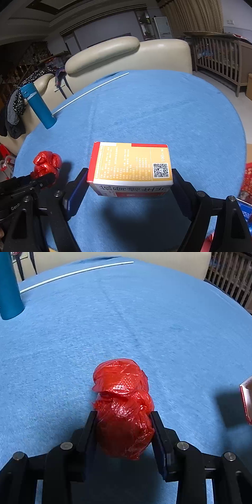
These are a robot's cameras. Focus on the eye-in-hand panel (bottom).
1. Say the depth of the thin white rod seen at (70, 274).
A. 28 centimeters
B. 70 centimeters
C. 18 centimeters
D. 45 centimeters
D
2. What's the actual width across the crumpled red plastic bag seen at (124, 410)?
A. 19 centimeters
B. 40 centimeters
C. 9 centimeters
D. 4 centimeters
D
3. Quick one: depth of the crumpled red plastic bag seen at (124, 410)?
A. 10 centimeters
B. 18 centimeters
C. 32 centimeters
A
